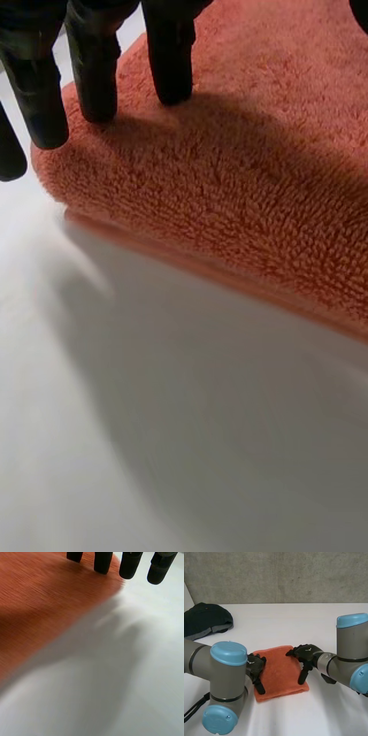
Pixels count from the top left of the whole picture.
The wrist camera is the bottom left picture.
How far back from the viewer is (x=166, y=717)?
0.139 metres

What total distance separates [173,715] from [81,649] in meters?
0.085

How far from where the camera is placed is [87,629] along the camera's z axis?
0.185 meters

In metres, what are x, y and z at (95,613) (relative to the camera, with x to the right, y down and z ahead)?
(0.003, -0.034, 0.208)

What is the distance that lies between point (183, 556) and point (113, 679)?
0.531 metres

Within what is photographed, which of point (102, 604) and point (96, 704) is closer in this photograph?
point (96, 704)

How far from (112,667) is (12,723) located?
88mm

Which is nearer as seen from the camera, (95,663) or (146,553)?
(95,663)

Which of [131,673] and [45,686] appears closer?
[45,686]

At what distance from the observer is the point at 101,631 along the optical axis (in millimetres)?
189

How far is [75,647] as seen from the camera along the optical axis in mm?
162

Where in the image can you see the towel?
(29, 608)

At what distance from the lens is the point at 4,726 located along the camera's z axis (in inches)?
3.99

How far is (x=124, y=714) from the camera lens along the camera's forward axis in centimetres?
13.1

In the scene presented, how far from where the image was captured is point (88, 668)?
0.150m

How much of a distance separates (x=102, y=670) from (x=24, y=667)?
0.062 m

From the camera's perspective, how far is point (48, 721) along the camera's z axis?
0.111 metres

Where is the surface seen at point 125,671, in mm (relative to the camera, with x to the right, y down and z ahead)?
(27, 23, 159)
